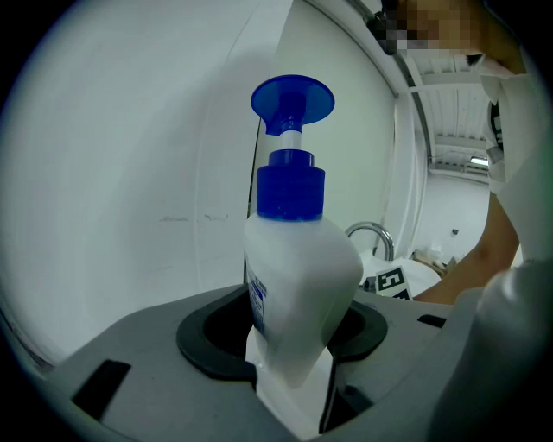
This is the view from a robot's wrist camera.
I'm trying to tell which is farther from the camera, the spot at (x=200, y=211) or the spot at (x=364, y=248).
The spot at (x=364, y=248)
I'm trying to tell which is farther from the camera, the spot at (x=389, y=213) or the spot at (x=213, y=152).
The spot at (x=389, y=213)
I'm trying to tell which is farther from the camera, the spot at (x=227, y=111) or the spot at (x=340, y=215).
The spot at (x=340, y=215)
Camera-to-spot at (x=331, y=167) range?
531 mm
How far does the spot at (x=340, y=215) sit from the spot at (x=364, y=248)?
403 mm
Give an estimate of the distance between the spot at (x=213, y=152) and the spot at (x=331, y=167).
495 mm
